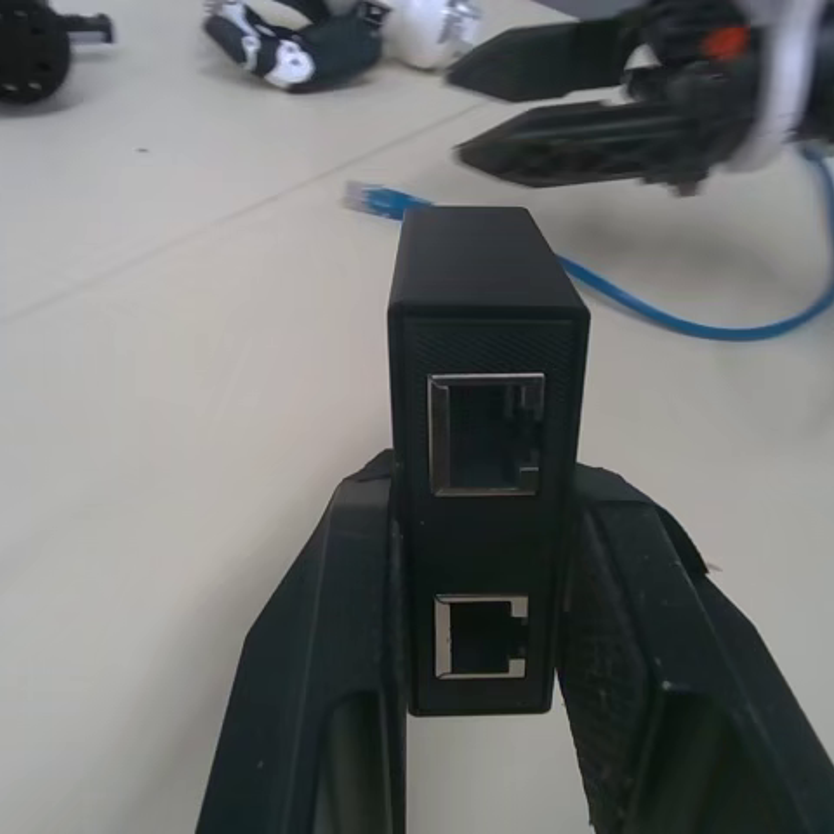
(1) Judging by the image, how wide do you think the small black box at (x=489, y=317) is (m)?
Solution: Around 0.020 meters
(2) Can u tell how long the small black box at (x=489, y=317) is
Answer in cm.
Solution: Around 7.1 centimeters
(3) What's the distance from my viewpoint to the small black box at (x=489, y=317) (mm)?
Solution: Around 71 millimeters
